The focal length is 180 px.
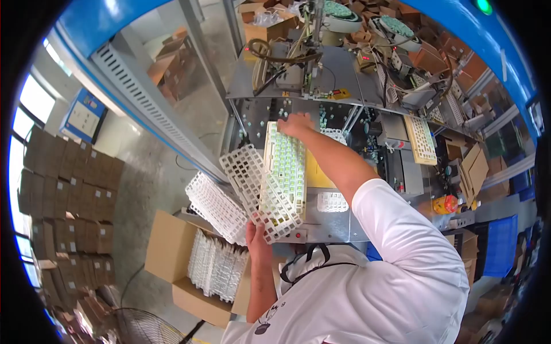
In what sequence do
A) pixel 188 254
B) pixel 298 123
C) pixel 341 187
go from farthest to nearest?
pixel 188 254 > pixel 298 123 > pixel 341 187

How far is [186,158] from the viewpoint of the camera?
0.47 m

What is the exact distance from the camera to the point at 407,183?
67.5 centimetres

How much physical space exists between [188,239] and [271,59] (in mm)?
976

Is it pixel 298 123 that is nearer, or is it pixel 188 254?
pixel 298 123

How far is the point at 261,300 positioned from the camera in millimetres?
387

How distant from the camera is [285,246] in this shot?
128.6 centimetres

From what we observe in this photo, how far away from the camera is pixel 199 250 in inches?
33.46

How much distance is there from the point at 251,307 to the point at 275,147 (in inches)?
20.01

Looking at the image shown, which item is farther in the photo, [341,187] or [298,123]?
[298,123]

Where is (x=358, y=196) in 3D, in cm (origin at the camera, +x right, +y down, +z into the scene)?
(13.7, 3.7, 28.3)

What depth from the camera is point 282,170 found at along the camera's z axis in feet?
1.88

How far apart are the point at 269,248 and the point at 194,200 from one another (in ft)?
1.51

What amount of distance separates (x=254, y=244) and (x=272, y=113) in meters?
0.67

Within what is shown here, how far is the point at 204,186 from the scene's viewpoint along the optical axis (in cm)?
74.7

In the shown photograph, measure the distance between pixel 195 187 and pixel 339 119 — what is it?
80.6 cm

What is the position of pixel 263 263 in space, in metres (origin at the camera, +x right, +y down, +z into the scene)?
(-0.042, 0.236, 0.427)

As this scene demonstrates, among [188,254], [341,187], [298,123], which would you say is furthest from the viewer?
[188,254]

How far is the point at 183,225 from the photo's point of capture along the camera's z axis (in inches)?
33.32

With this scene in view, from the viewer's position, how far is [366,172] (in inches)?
12.46

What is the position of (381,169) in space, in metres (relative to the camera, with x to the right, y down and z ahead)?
(0.510, -0.026, 0.779)

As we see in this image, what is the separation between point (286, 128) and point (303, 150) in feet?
0.32
